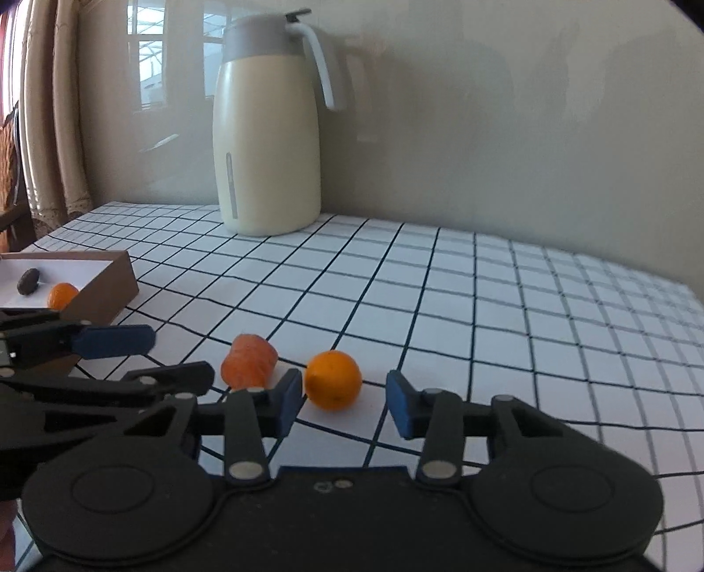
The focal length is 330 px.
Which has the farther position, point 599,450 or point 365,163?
point 365,163

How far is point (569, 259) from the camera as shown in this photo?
343mm

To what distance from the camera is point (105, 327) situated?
0.144m

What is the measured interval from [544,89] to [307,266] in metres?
0.355

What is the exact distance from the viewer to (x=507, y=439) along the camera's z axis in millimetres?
65

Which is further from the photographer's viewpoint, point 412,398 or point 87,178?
point 87,178

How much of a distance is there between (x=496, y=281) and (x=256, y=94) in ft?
1.041

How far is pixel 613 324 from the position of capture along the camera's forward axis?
9.26 inches

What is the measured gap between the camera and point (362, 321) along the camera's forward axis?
0.250 m

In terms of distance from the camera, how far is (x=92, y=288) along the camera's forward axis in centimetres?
21.5

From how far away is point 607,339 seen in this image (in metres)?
0.219

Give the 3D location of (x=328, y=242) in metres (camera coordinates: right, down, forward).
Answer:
(-0.020, -0.065, 0.369)

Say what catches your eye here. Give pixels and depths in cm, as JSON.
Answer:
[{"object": "round orange", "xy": [333, 379], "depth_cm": 16.9}]

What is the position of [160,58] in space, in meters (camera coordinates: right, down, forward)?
(-0.337, -0.440, 0.403)

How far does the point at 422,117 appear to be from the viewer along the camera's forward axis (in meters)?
0.355

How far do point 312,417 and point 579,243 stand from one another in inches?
15.98

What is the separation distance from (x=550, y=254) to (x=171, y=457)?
0.424 metres

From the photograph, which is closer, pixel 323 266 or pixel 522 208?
pixel 323 266
